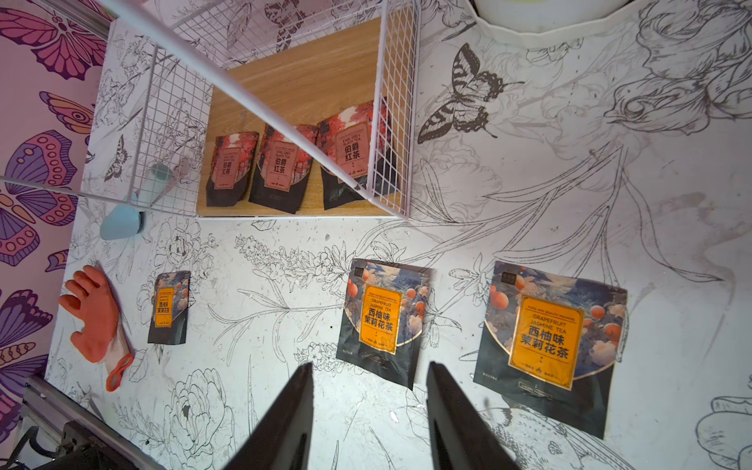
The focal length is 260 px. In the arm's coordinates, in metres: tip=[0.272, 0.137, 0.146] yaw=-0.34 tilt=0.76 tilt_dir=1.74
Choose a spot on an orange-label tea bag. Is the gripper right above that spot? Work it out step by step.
Orange-label tea bag: pixel (549, 324)
Where the gripper would land: (441, 326)
Error right in the picture ≈ 0.075 m
Error up in the picture ≈ 0.007 m
Picture right, in the arm's axes = (cos(yaw), sin(yaw)) = (cos(-0.34), sin(-0.34)) = (0.943, -0.333)
Picture up, in the arm's axes = (-sin(yaw), cos(yaw)) = (0.333, 0.943)
Move = error right * picture right + error up * picture up = 0.075 * (0.943, -0.333) + 0.007 * (0.333, 0.943) = (0.073, -0.018) m
New position = tip + move = (0.272, 0.137) + (0.073, -0.018) = (0.345, 0.119) m
Distance to move = sqrt(0.073^2 + (-0.018)^2) = 0.075 m
Lined up (within 0.02 m)? 0.075 >= 0.02, so no
